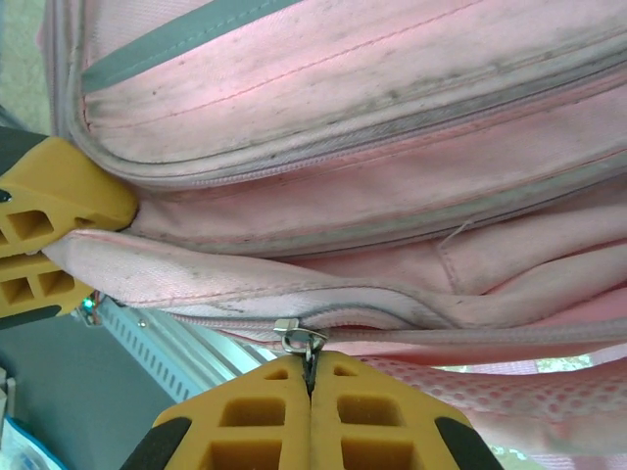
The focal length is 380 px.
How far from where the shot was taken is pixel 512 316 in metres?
0.10

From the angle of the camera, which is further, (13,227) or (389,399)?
(13,227)

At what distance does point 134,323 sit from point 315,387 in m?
0.41

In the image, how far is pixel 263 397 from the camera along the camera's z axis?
7.2 centimetres

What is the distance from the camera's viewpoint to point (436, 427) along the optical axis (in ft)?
0.20

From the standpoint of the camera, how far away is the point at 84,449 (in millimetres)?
516

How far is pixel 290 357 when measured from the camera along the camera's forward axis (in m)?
0.09

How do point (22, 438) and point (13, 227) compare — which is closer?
point (13, 227)

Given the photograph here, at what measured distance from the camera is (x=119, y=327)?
1.427 ft

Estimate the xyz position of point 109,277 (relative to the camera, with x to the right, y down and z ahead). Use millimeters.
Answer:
(-67, 14, 123)

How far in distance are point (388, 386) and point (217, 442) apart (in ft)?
0.11

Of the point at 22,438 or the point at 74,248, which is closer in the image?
the point at 74,248

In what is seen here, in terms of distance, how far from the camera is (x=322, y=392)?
71 mm

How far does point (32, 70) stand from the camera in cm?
46.6

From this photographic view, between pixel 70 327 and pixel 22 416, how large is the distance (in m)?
0.26

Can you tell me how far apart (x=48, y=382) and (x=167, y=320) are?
31.4 centimetres

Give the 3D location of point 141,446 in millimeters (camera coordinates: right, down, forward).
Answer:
(-26, 31, 56)
